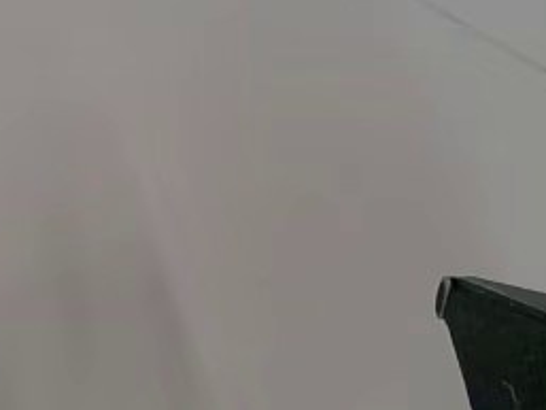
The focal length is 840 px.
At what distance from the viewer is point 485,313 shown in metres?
0.097

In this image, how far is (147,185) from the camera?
19.9cm

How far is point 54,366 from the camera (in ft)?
0.514

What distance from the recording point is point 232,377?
6.64 inches

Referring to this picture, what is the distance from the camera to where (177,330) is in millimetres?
173

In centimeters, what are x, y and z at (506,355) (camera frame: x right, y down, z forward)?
(2.4, 1.6, 9.2)

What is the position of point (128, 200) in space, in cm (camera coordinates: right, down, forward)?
(-3.4, -0.1, 19.4)

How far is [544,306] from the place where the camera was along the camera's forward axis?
3.46 inches

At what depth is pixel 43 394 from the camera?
0.152m

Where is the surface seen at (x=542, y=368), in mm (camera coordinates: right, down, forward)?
(26, 16, 85)

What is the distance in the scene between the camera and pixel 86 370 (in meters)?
0.159

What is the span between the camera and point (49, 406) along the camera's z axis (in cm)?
15.1
